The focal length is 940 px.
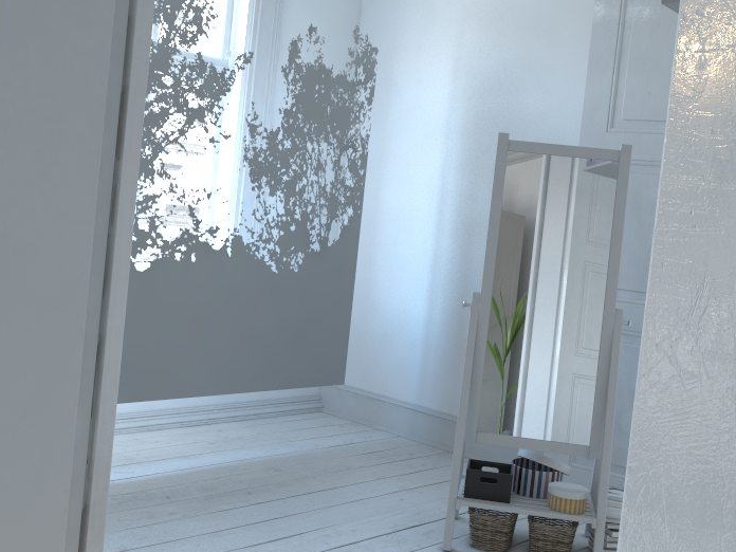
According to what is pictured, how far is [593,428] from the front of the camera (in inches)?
131

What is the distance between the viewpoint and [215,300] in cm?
417

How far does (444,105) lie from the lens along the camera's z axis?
4837mm

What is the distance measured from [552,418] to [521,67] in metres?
1.90

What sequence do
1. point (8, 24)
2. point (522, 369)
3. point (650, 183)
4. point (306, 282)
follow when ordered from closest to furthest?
1. point (8, 24)
2. point (522, 369)
3. point (650, 183)
4. point (306, 282)

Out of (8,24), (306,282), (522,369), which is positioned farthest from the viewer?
(306,282)

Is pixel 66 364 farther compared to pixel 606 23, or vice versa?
pixel 606 23

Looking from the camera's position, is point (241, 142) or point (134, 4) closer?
point (134, 4)

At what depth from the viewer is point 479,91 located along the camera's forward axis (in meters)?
4.68

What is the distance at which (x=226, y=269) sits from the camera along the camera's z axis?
4.19m

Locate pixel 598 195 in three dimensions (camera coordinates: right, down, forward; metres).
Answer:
(0.84, -0.30, 3.38)

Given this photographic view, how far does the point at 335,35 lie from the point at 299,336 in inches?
68.9

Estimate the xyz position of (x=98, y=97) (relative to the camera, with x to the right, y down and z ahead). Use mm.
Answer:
(-486, -323, 1718)

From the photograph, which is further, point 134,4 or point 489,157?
point 489,157

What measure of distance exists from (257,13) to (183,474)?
2.32 metres

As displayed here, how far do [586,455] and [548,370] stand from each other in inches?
12.9

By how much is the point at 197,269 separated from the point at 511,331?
1446mm

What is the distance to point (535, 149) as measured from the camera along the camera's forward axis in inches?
134

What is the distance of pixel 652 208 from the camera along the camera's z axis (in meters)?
3.85

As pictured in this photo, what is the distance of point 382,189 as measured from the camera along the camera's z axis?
5.13 meters

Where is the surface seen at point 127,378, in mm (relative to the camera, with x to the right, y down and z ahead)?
(-982, 417, 3904)

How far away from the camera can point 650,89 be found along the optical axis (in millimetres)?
3856

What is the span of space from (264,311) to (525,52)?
1.76 meters
